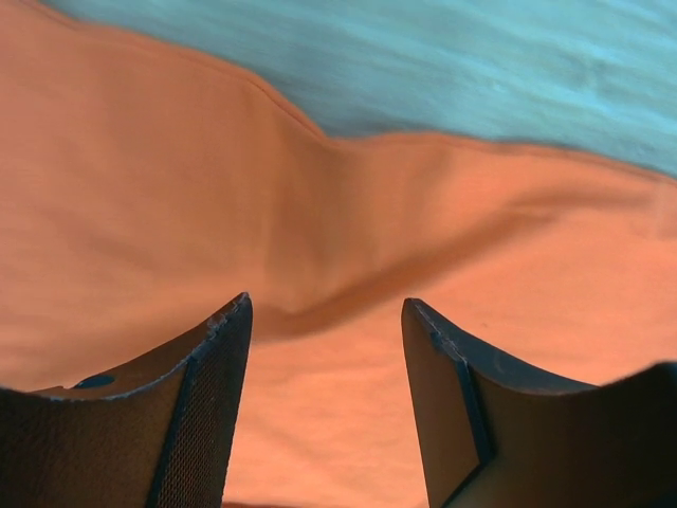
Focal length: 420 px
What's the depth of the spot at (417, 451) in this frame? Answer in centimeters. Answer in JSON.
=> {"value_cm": 21.6}
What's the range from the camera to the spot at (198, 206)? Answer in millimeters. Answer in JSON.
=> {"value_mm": 154}
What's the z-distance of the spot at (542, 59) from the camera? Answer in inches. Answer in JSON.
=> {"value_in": 5.9}
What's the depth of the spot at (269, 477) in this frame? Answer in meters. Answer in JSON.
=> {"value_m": 0.210}
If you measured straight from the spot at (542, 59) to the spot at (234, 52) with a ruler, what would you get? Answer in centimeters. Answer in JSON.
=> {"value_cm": 10.9}
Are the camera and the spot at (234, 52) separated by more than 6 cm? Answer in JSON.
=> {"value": true}
